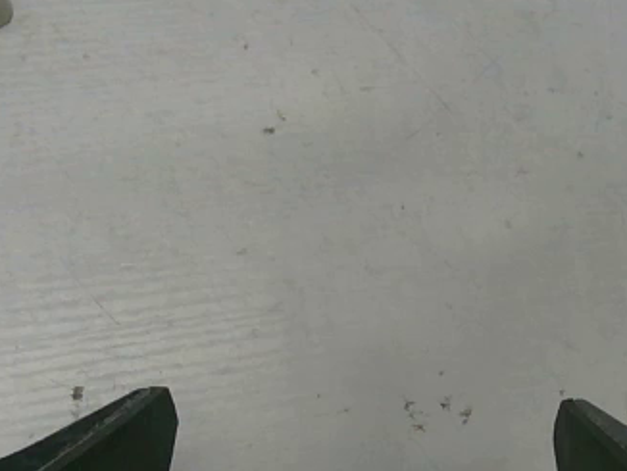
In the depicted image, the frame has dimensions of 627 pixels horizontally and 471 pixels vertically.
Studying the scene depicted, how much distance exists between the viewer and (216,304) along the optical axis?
226 millimetres

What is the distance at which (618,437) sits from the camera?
0.11 meters

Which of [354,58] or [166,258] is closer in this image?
[166,258]

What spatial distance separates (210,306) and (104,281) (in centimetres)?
3.0

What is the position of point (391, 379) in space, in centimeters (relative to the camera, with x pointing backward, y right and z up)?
(-22.8, 2.4, -4.4)

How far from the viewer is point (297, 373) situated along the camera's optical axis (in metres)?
0.22

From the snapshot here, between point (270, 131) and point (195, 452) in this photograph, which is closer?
point (195, 452)

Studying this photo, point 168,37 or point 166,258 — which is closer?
point 166,258

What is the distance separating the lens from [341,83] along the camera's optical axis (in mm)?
254

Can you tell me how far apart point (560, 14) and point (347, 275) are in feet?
0.43

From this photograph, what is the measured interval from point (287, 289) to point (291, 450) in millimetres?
48

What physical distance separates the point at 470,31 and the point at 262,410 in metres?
0.15

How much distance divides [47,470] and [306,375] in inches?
5.02

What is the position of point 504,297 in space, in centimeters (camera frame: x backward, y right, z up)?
(-24.3, 6.3, -2.0)

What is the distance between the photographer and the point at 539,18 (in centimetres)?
27.6

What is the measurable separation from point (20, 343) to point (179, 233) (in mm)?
54

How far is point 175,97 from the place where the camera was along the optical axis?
0.793 ft

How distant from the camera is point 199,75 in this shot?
24.5 cm

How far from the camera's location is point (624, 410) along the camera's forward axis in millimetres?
239

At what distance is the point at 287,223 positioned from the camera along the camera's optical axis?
0.24 meters

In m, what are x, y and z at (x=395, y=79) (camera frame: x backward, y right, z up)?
(-0.258, 0.028, 0.051)
